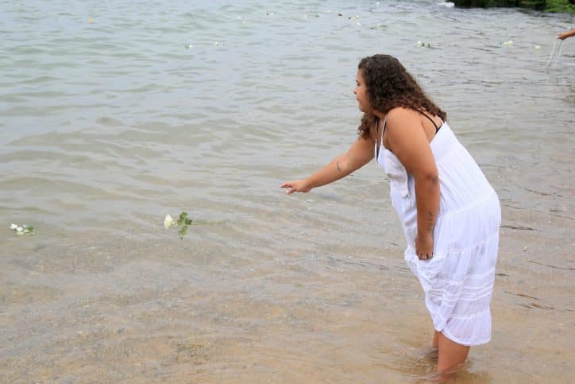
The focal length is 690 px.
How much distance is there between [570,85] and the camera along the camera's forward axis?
33.0 ft

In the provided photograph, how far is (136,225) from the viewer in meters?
5.55

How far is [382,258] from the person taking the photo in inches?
200

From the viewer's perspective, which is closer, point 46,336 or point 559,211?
point 46,336

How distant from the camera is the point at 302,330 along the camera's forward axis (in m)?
4.17

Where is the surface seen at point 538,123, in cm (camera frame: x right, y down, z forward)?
(296, -81, 812)

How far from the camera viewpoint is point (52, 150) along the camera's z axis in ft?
23.3

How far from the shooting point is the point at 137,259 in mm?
5033

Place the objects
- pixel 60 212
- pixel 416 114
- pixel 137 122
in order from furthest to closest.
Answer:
pixel 137 122 → pixel 60 212 → pixel 416 114

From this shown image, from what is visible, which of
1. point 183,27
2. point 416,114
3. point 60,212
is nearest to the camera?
point 416,114

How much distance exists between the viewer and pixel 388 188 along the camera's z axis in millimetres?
6316

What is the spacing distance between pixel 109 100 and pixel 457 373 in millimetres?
6532

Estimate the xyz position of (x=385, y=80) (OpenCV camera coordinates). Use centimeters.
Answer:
(49, -55, 339)

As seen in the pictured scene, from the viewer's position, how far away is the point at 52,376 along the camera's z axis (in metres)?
3.73

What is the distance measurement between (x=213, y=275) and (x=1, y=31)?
10408 mm

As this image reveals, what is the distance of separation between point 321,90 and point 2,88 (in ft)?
14.4

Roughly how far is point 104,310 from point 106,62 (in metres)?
7.52

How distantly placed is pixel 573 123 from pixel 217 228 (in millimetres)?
4833

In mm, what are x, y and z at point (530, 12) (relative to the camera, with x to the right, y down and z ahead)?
(6194, -4581, 17388)

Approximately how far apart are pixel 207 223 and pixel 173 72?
550cm

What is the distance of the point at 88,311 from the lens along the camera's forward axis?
4.35 meters

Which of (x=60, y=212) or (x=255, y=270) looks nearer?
(x=255, y=270)

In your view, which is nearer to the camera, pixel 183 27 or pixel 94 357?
pixel 94 357
